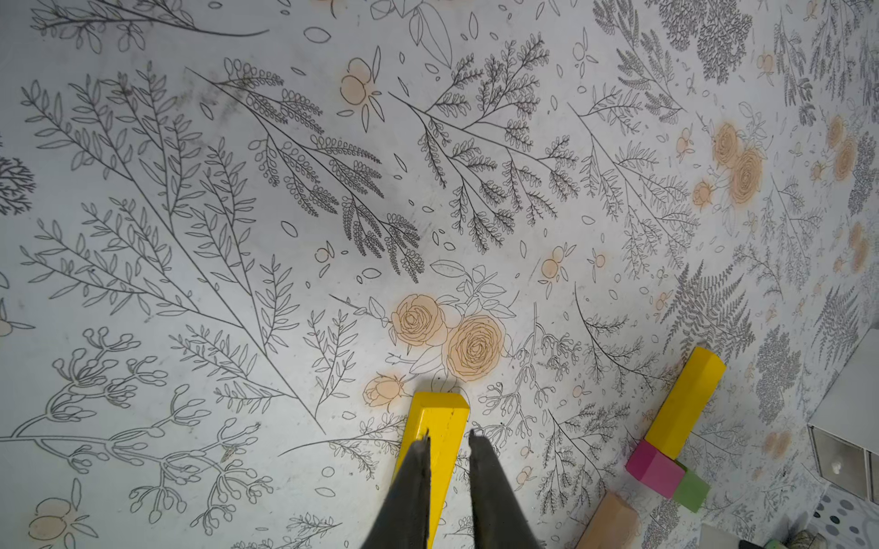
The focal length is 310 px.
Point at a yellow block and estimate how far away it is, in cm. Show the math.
Location: (675, 420)
Opposite edges: (659, 449), (713, 353)
Size in the image = √((713 − 659)² + (449 − 353)²) = 110 px
Actual size ≈ 8.9 cm
Distance = focal length × actual size / size in the image = 310 × 8.9 / 110 = 25.1 cm
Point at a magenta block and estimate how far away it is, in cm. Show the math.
Location: (651, 467)
Opposite edges: (645, 484), (666, 456)
Size in the image = √((666 − 645)² + (484 − 456)²) = 35 px
Actual size ≈ 2.9 cm
Distance = focal length × actual size / size in the image = 310 × 2.9 / 35 = 25.7 cm
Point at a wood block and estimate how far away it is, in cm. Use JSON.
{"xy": [611, 530], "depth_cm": 26.5}
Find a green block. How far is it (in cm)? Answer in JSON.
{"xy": [691, 492], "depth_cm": 30.0}
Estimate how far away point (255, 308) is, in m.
0.134
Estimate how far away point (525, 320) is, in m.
0.194
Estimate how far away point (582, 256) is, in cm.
20.1
